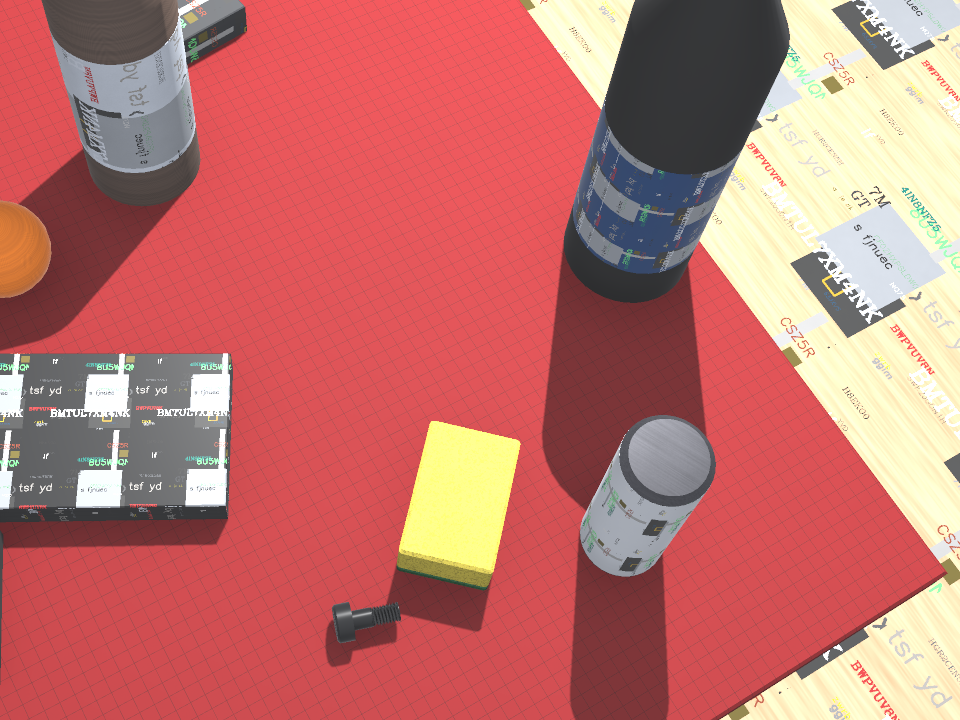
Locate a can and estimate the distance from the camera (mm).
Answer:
[647, 494], 705 mm

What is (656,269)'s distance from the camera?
87.1 centimetres

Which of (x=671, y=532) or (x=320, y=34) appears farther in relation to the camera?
(x=320, y=34)

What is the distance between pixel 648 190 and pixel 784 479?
21.6 cm

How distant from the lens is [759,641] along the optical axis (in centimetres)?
81.2

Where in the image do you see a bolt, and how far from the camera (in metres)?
[361,619], 0.776 metres

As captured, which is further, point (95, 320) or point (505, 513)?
point (95, 320)

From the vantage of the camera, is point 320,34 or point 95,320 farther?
point 320,34

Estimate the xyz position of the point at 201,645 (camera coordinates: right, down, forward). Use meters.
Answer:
(-0.163, 0.167, 0.776)

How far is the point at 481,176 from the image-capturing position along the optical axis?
3.096 feet

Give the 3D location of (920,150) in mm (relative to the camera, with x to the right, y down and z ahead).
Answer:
(587, -279, 1766)

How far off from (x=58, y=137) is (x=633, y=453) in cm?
47.6

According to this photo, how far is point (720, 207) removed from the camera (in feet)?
5.55

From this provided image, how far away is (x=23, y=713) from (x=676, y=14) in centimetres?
52.7

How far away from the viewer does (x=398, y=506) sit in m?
0.83

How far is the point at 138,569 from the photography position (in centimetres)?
79.3

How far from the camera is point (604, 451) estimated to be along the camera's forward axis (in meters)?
0.86

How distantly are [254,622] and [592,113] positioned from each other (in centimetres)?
44.5

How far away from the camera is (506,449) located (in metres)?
0.81
